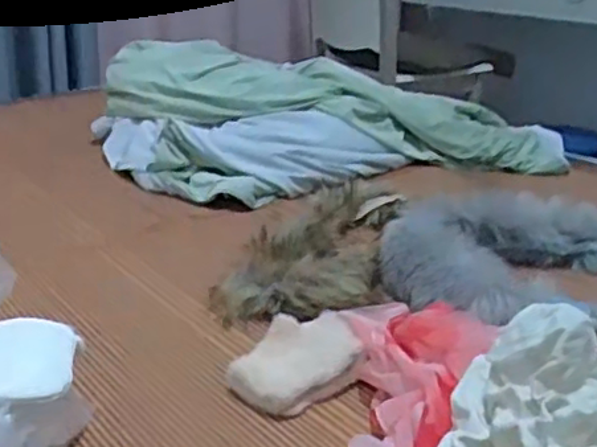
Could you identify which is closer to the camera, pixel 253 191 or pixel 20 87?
pixel 253 191

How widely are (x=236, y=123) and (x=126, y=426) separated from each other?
800 millimetres

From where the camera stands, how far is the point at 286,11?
9.492 ft

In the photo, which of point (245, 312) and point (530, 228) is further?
point (530, 228)

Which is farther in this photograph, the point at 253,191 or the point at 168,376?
the point at 253,191

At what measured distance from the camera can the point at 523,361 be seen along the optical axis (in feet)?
1.915

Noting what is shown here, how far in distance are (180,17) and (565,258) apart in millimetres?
1918

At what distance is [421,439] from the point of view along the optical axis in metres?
0.619

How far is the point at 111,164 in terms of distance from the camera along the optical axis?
137.6 cm

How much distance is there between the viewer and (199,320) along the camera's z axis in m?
0.900

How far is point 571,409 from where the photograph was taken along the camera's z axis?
55.5 centimetres

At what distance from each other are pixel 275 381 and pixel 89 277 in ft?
1.318

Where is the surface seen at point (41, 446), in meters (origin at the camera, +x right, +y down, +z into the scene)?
(-0.207, 0.180, 0.632)

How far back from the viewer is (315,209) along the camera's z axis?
1.073 m

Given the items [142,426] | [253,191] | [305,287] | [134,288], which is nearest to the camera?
[142,426]

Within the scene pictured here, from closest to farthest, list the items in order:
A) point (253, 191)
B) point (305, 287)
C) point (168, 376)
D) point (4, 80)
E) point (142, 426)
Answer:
point (142, 426) < point (168, 376) < point (305, 287) < point (253, 191) < point (4, 80)

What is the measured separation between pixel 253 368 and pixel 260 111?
0.779m

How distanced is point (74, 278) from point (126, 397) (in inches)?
12.53

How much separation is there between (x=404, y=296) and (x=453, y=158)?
658 mm

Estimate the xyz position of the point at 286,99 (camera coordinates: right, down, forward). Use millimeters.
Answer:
(-22, -225, 1444)

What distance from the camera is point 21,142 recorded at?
1478 millimetres

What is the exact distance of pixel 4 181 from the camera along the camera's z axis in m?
1.299

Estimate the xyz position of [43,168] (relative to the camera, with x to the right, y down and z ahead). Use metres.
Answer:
(-0.441, -0.095, 1.356)
